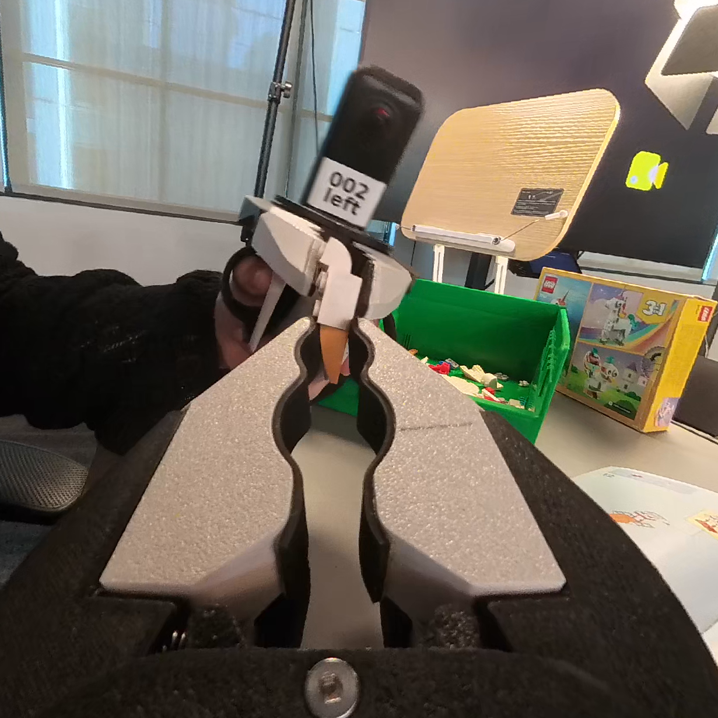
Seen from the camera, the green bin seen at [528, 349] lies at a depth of 59.9 cm.
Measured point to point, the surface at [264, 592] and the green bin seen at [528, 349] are 57.5 cm apart.
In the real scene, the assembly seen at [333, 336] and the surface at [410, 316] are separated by 51.9 cm, point to point.
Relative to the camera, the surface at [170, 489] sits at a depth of 7.7 cm.
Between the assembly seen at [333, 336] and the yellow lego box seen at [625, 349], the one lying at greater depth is the yellow lego box.
